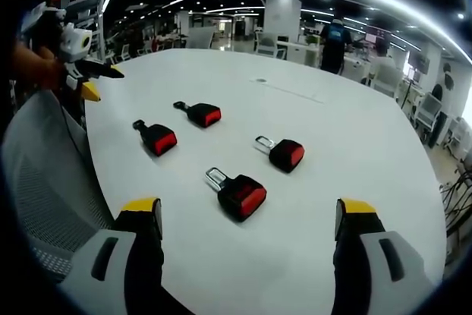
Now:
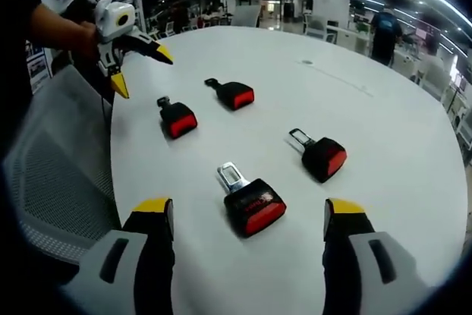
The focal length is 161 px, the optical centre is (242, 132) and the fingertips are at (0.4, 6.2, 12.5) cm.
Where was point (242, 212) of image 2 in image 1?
[235, 201]
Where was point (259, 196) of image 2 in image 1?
[244, 186]
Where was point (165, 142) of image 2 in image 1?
[150, 159]
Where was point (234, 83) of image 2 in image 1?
[202, 105]
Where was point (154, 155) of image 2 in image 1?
[143, 171]
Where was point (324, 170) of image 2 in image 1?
[288, 163]
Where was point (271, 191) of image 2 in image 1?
[253, 181]
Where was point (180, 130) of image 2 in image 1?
[163, 147]
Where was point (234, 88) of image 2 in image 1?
[203, 108]
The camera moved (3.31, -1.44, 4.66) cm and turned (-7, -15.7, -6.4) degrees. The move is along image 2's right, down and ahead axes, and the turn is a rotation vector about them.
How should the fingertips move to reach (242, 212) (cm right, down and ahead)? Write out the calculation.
Match in image 1: (235, 201)
Lens distortion: too large to triangulate
Depth ≈ 13.1 cm
Right of the camera ≈ 0.1 cm
Down from the camera ≈ 7.2 cm
From the fingertips = (right, down, depth) − fingertips = (0.1, 7.2, 13.1) − (0.4, 6.2, 12.5) = (-0.3, 1.0, 0.6) cm
Between the fingers? maybe
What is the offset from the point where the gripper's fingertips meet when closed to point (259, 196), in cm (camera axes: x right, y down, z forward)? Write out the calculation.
Match in image 1: (244, 186)
Lens distortion: small
Without the rotation = (244, 186) rotated by (7, 15.7, 6.4) degrees = (283, 169)
Parallax in y = 169 − 196 = -27 px
Pixels from centre = 169 − 132 = 37 px
Depth = (focal length × move down − pixels from centre × move ahead) ÷ parallax = (161 × (-1.44) − 37 × 4.66) ÷ (-27) = (-231.84 − 172.42) ÷ (-27) = -404.26 ÷ (-27) = 15.0 cm
Right of the camera ≈ 1.7 cm
Down from the camera ≈ 6.3 cm
From the fingertips = (right, down, depth) − fingertips = (1.7, 6.3, 15.0) − (0.4, 6.2, 12.5) = (1.3, 0.1, 2.5) cm
Between the fingers? no
